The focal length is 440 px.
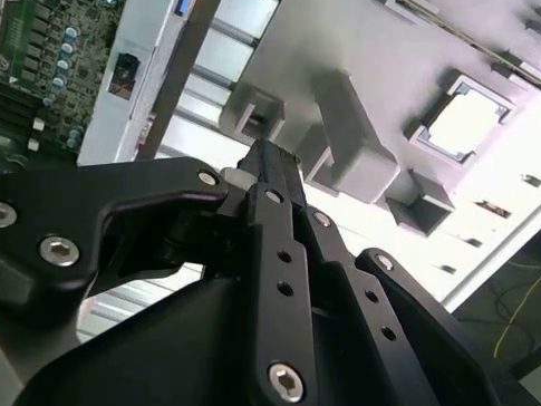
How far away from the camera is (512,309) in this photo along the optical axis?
1.684 meters

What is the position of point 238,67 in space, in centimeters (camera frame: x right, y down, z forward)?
(-2.6, -10.8, 34.8)

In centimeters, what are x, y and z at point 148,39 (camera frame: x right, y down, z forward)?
(-4.9, -6.6, 17.2)

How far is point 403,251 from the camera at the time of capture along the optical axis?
0.457 m

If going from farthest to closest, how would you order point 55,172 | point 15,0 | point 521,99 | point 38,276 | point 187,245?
point 521,99
point 15,0
point 187,245
point 55,172
point 38,276

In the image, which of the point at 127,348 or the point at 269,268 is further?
the point at 269,268

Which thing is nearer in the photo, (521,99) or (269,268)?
(269,268)

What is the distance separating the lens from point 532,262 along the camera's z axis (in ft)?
5.049

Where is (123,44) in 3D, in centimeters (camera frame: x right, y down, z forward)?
(-6.0, -6.5, 17.3)

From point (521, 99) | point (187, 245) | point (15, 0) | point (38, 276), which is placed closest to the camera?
point (38, 276)

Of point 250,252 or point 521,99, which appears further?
point 521,99

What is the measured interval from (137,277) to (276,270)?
37mm

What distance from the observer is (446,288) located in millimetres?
488

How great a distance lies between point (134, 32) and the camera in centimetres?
17.1

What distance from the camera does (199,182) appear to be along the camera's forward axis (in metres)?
0.108

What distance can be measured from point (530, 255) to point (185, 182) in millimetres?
1676

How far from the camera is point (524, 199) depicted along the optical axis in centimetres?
42.6

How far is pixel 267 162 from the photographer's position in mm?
148

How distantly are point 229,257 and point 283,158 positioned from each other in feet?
0.194

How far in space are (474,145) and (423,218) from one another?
7.5cm

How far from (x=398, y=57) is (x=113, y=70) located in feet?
0.780

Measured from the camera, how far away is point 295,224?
0.127 m

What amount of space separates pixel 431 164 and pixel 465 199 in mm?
60
